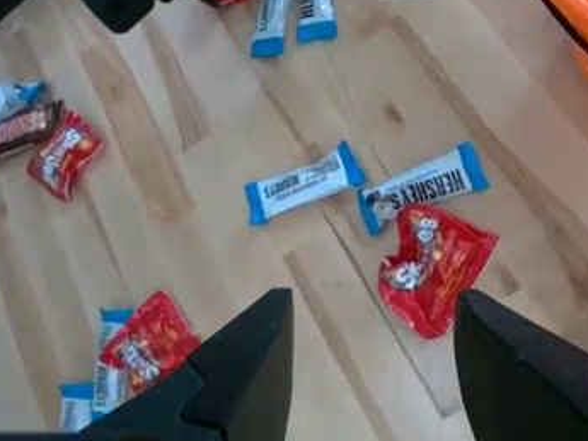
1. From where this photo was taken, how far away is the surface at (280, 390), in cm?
I'd estimate 8.5 cm.
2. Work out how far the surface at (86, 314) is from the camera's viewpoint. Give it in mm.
Around 483 mm.
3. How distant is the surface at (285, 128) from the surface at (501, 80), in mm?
Straight line: 165 mm.
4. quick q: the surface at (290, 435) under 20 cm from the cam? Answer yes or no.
No.
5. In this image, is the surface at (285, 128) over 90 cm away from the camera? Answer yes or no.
No.
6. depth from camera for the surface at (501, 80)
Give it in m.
Close to 0.377 m.
